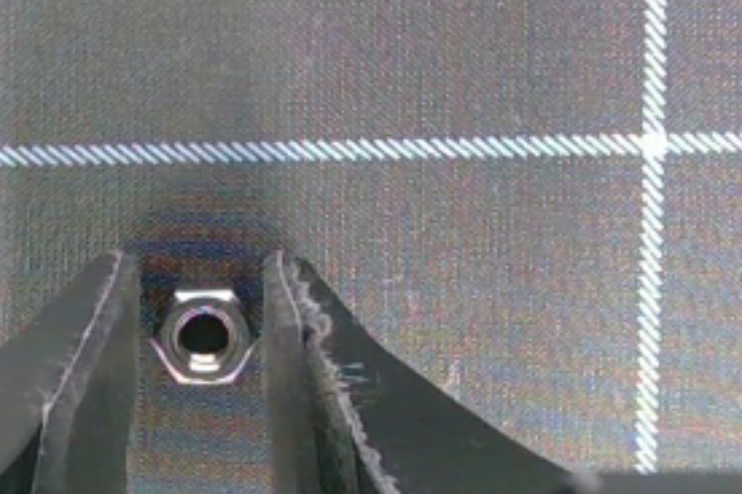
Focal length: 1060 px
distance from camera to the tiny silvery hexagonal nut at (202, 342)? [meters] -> 0.151
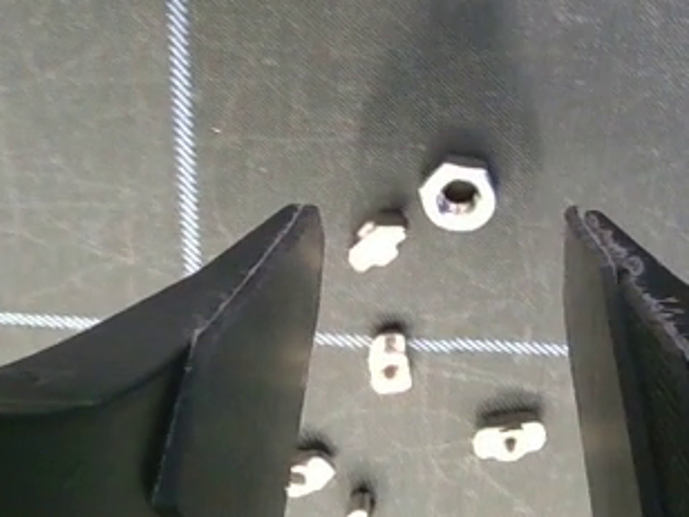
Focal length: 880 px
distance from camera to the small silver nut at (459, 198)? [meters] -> 0.169
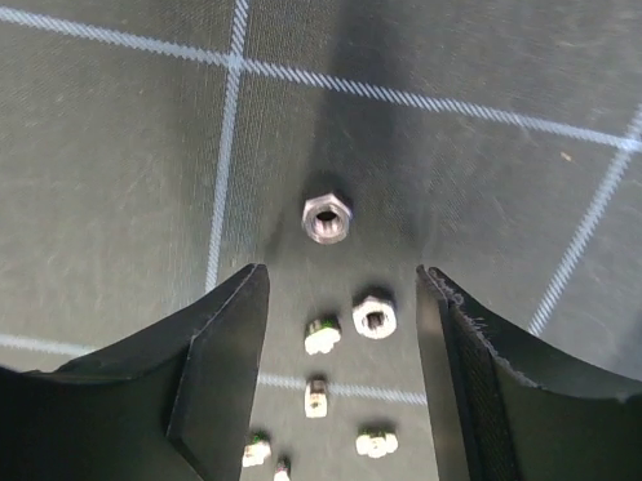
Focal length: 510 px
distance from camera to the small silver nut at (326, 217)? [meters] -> 0.148
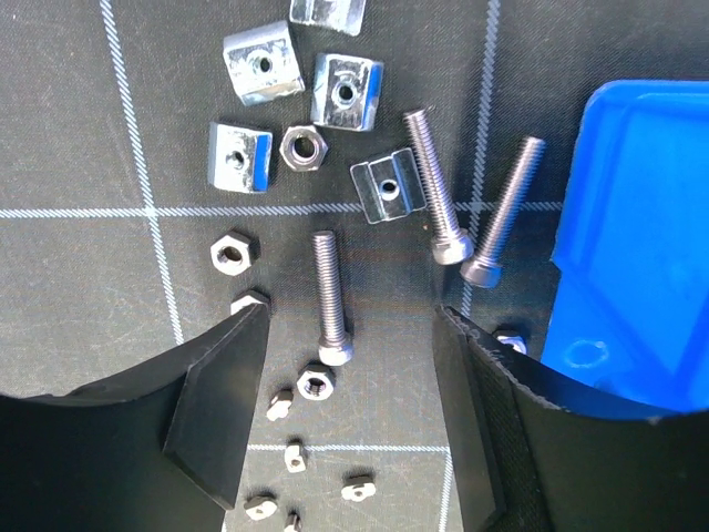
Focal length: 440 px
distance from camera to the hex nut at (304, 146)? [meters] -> 0.135
